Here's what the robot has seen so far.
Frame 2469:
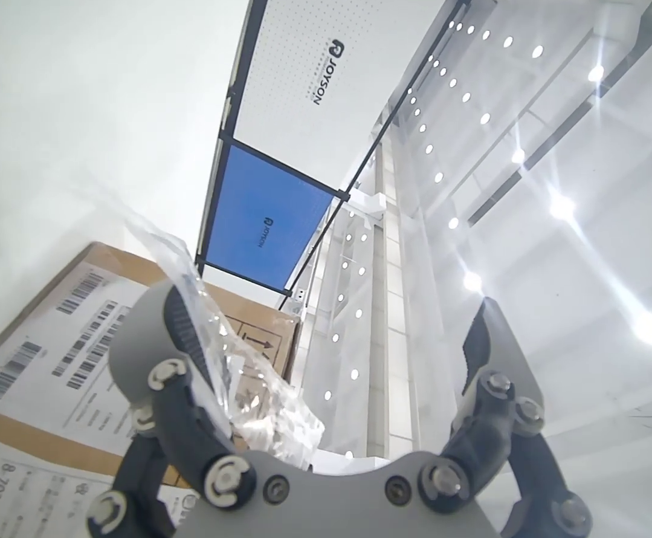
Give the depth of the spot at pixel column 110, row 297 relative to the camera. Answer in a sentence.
The distance from the camera to the spot at pixel column 110, row 297 is 191 mm.
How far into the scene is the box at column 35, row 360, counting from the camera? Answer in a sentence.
Measured from the camera, the box at column 35, row 360 is 152 mm away.
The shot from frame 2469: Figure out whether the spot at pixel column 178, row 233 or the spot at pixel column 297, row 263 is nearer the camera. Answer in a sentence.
Between the spot at pixel column 178, row 233 and the spot at pixel column 297, row 263, the nearer to the camera turns out to be the spot at pixel column 178, row 233.
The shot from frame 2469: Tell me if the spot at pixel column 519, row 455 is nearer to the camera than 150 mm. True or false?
True.
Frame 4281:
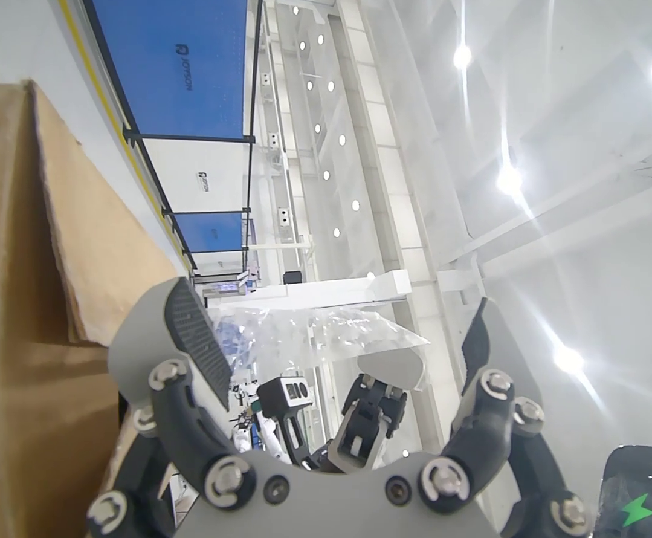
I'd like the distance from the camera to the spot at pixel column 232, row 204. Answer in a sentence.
The distance from the camera to the spot at pixel column 232, row 204 comes out to 4050 mm.
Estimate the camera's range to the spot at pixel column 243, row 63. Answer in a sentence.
Relative to the camera, the spot at pixel column 243, row 63 sits at a depth of 2240 mm.
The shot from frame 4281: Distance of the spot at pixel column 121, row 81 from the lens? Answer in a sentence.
The spot at pixel column 121, row 81 sits 2198 mm from the camera.
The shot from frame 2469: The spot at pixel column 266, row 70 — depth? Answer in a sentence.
The spot at pixel column 266, row 70 appears at a camera distance of 2006 mm.
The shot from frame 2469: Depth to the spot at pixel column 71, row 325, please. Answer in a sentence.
Along the camera's viewing axis, the spot at pixel column 71, row 325 is 170 mm out.
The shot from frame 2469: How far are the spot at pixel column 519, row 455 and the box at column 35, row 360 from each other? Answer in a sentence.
The Euclidean distance from the spot at pixel column 519, row 455 to the box at column 35, row 360 measures 226 mm.
